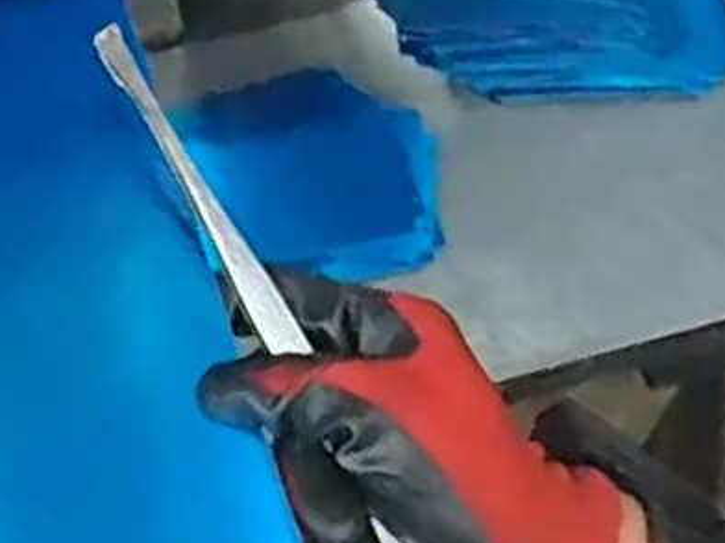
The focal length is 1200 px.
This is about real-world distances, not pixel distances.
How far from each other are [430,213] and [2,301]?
0.275m

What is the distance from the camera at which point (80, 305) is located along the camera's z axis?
42.1cm

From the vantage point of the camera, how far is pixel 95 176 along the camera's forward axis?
45.1cm

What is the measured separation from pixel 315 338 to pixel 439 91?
0.310 metres

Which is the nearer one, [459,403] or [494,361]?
[459,403]

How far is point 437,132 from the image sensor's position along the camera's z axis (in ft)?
2.165

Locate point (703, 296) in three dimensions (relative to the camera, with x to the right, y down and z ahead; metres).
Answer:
(0.176, 0.013, 0.633)

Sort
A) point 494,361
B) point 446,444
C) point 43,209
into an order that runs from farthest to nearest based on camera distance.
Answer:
point 494,361 → point 43,209 → point 446,444

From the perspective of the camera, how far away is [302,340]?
1.281 feet

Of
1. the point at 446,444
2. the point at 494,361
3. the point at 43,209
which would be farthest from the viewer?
the point at 494,361

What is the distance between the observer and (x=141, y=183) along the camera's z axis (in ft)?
1.473

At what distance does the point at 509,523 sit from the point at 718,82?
40.6 centimetres

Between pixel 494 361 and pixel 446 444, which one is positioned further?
pixel 494 361

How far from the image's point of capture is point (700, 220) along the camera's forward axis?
2.138 feet

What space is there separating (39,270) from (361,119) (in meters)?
0.275

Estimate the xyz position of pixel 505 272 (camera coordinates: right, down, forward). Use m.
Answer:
(0.075, 0.001, 0.632)

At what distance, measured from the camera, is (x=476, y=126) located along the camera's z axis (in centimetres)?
66.4

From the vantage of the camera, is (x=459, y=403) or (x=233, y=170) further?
(x=233, y=170)

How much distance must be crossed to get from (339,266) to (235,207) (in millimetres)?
66

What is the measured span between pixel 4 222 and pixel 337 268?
226 millimetres

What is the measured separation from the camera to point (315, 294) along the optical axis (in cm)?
39.9

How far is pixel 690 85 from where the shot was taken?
681 millimetres

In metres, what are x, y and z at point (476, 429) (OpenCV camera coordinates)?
(0.035, 0.049, 0.371)
